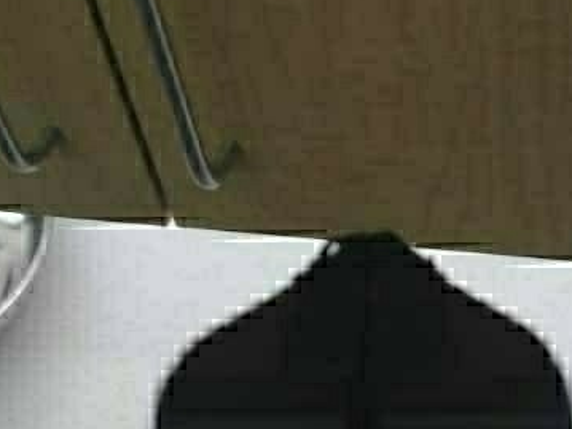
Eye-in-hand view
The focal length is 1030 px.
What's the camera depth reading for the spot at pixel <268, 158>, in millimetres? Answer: about 357 mm
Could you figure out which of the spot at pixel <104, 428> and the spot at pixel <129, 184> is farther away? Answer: the spot at pixel <104, 428>
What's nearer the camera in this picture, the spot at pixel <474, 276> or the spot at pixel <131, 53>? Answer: the spot at pixel <131, 53>
